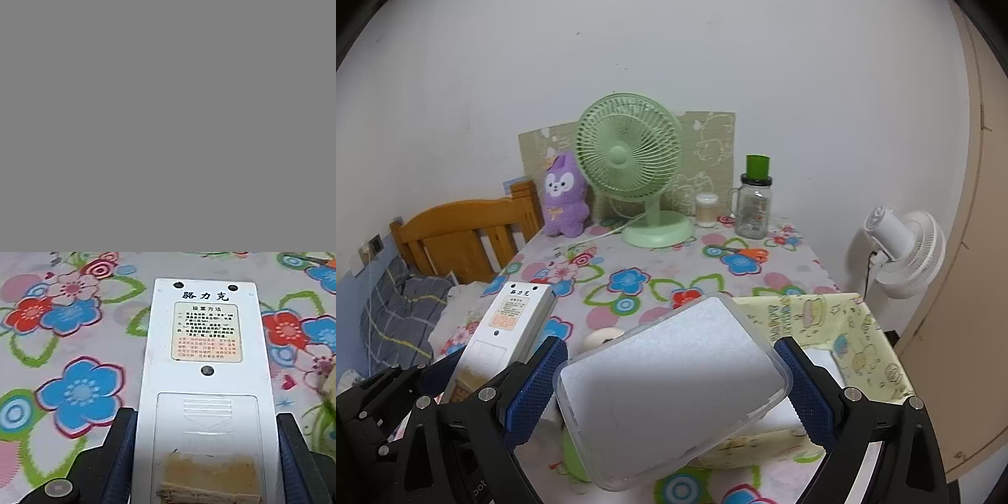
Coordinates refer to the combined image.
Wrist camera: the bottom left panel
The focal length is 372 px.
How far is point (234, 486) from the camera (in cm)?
9.5
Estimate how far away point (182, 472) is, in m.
0.097
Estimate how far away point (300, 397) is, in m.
0.336
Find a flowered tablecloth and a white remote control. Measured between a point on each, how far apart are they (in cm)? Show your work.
Flowered tablecloth: at (78, 325), depth: about 40.1 cm
White remote control: at (206, 385), depth: about 11.8 cm
Gap across the image: about 14.1 cm
Depth gap = 40.1 - 11.8 = 28.3 cm
Distance = sqrt(gap across the image^2 + depth gap^2) = sqrt(14.1^2 + 28.3^2) = 31.6 cm
